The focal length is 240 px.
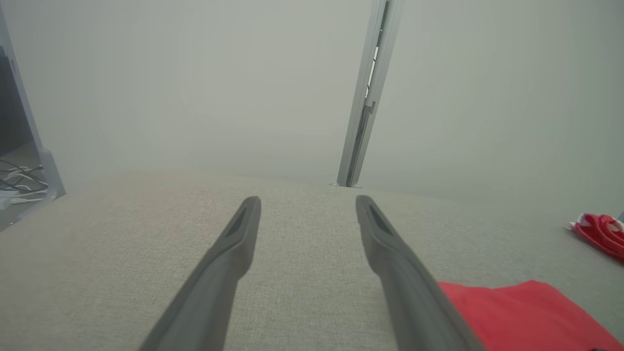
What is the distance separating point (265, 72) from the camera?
1.996 feet

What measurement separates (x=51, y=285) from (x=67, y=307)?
3.7cm

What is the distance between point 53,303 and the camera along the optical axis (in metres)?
0.188

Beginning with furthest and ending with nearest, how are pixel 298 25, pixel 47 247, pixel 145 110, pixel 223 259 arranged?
pixel 145 110
pixel 298 25
pixel 47 247
pixel 223 259

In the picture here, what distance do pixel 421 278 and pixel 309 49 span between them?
64.0 centimetres

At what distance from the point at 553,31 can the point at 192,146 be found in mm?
1009

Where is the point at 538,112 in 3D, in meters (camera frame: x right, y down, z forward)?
(0.647, -0.211, 0.653)

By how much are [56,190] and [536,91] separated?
1.528m

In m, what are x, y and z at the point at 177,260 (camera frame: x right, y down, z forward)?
(-0.139, 0.077, 0.244)

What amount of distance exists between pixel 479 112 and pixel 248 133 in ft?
2.143

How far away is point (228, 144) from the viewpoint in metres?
0.687

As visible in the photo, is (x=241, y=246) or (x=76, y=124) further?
(x=76, y=124)

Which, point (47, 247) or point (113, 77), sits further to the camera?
point (113, 77)

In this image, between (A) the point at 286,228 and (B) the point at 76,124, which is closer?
(A) the point at 286,228

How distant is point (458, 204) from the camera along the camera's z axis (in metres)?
0.453

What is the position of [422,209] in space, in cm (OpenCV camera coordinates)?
(19.0, 4.1, 40.8)

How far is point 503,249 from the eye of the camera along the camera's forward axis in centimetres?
32.7

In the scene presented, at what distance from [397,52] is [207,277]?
27.45 inches

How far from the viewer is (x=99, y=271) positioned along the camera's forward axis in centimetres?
22.3

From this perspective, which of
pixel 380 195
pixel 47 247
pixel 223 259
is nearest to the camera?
pixel 223 259

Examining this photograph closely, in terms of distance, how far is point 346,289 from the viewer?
9.27 inches

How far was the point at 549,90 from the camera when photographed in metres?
0.627

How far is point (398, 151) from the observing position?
711 millimetres
